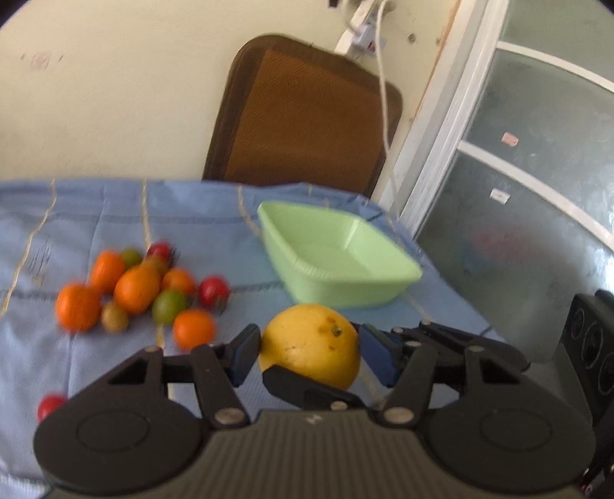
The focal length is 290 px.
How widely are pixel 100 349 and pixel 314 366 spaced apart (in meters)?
0.158

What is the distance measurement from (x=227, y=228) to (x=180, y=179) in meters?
0.139

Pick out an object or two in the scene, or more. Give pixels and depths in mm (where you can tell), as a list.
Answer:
- lone red fruit (50, 405)
- glass door (518, 191)
- blue cloth (96, 215): 299 mm
- big yellow citrus fruit (312, 345): 131 mm
- pale green basket (338, 253): 417 mm

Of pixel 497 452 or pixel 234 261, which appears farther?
pixel 234 261

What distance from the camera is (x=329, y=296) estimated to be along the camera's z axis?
275 millimetres

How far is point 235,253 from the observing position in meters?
0.334

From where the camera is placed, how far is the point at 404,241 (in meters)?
0.559

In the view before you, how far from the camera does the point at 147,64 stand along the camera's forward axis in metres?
0.282

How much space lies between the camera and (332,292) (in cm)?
27.0

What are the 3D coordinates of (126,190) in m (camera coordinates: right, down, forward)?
(-0.283, -0.112, 0.355)

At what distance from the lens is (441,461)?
0.140 feet

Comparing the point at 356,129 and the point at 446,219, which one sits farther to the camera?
the point at 446,219

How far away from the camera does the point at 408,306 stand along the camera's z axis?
35.9 centimetres

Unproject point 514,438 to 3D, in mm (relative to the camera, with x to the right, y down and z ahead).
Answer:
(44, 39, 43)

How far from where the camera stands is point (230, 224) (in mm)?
396

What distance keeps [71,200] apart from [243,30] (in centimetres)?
36.0

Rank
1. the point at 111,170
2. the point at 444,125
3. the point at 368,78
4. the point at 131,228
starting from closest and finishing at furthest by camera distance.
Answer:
the point at 131,228, the point at 111,170, the point at 368,78, the point at 444,125

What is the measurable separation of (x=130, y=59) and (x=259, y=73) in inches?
7.95
